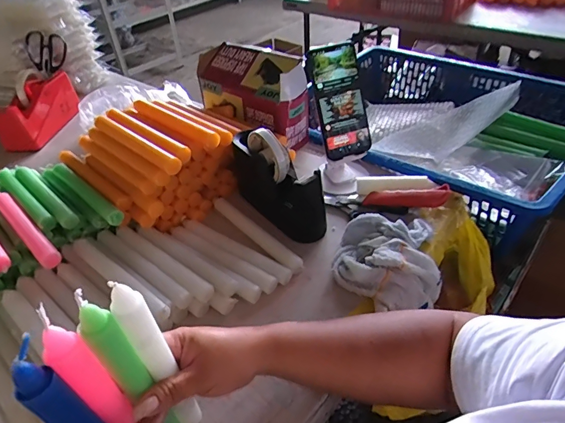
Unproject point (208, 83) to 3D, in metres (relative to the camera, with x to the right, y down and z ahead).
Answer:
(-0.148, -0.254, 0.791)

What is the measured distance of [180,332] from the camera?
0.346 meters

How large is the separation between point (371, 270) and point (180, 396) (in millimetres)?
269

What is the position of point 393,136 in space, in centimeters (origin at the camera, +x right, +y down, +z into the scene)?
(22.1, -14.8, 79.2)

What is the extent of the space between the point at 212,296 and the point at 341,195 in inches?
10.93

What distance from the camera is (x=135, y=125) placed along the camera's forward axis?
0.596 meters

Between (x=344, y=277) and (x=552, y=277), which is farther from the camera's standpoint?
(x=552, y=277)

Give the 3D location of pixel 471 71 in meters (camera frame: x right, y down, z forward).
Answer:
(0.426, -0.316, 0.896)

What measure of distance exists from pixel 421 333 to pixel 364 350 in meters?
0.058

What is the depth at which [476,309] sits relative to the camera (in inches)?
22.15

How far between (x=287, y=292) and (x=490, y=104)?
0.597 metres

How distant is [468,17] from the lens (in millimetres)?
1248

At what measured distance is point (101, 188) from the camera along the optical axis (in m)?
0.592

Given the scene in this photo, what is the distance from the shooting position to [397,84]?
3.521 feet

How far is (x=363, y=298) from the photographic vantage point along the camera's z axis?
0.479 metres

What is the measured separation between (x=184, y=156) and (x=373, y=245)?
0.921ft

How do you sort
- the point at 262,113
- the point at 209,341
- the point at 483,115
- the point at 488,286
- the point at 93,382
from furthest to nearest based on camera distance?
the point at 483,115 → the point at 262,113 → the point at 488,286 → the point at 209,341 → the point at 93,382

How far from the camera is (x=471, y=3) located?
1366 millimetres

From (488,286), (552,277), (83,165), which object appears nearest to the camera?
(488,286)

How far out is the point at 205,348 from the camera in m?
0.336

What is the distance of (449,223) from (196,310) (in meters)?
0.373

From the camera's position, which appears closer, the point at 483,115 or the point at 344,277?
the point at 344,277

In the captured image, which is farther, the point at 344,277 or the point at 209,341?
the point at 344,277
